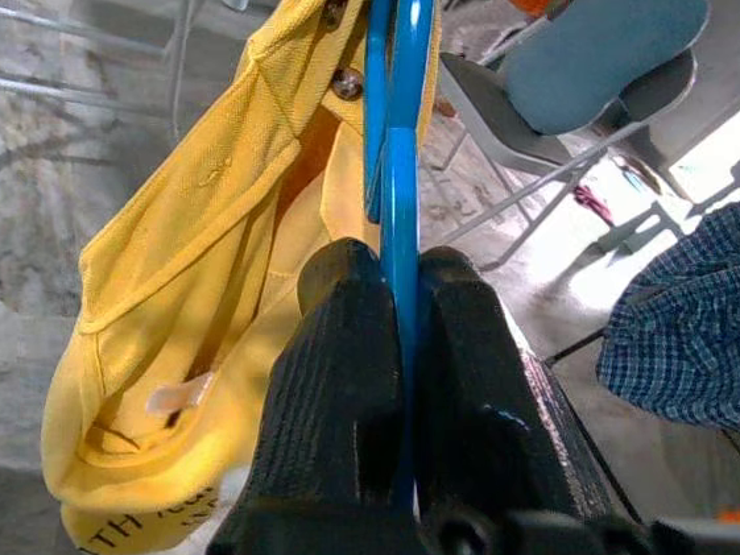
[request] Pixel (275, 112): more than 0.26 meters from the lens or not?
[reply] No.
